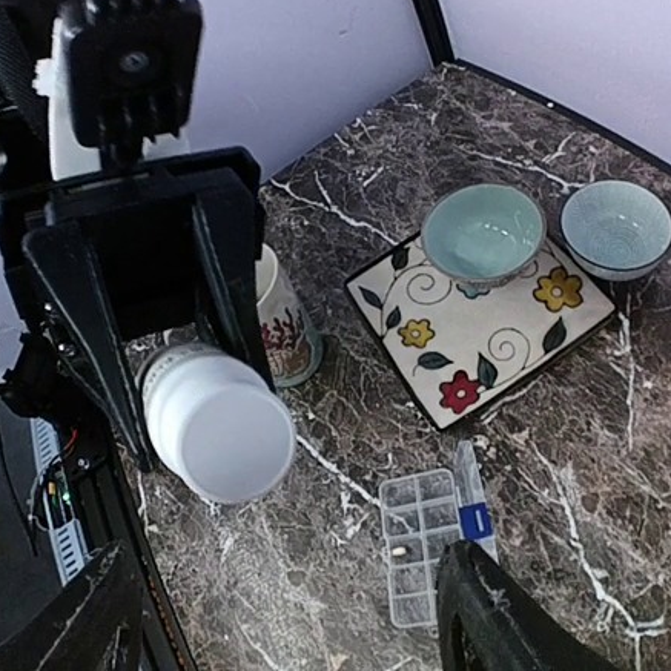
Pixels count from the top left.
How much reach is still needed along the approach axis to get level with the floral tile near x=461, y=347? Tell me briefly. 349 millimeters ahead.
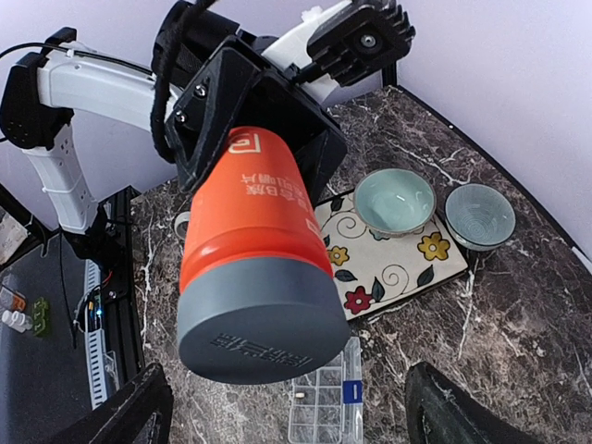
How much reach is still needed along the approach axis to get level with the pale green bowl near x=393, y=199? Tell me briefly. 372 millimeters ahead.
